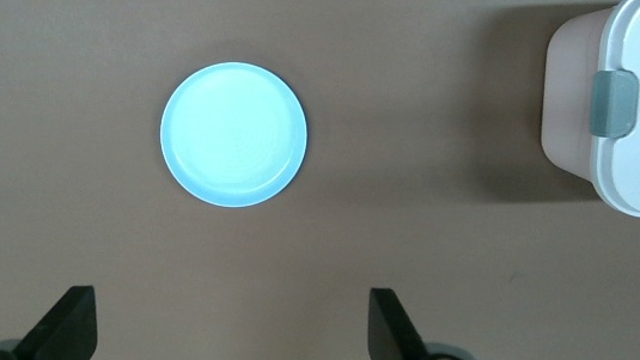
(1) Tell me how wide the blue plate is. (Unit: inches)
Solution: 7.4
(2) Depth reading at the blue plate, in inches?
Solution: 23.8
